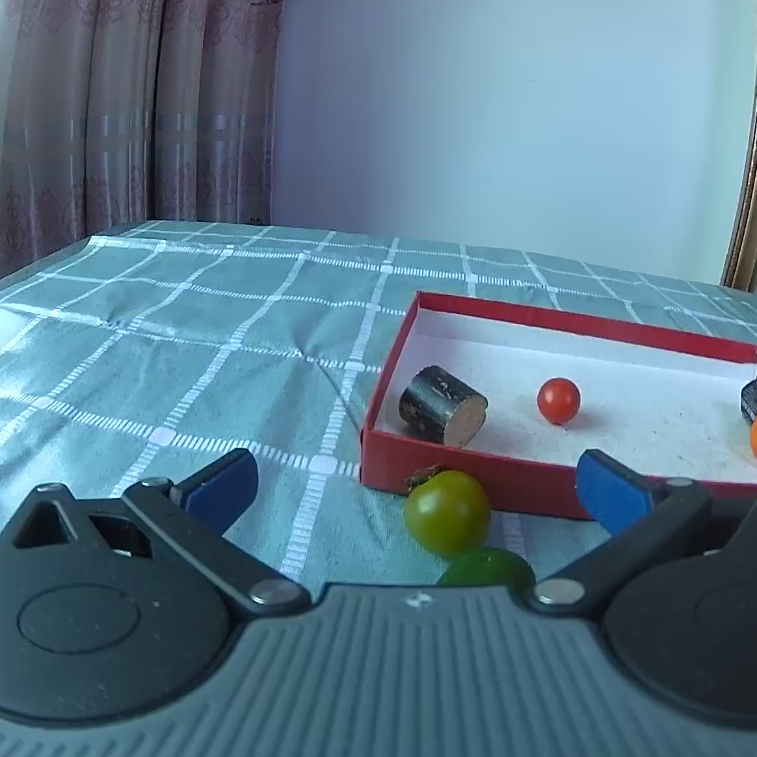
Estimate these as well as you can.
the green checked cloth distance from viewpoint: 30.2 cm.
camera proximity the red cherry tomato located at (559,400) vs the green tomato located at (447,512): The green tomato.
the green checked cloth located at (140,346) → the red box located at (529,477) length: 27.1 cm.
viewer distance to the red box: 19.6 cm.
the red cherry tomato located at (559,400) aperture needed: 2.7 cm.
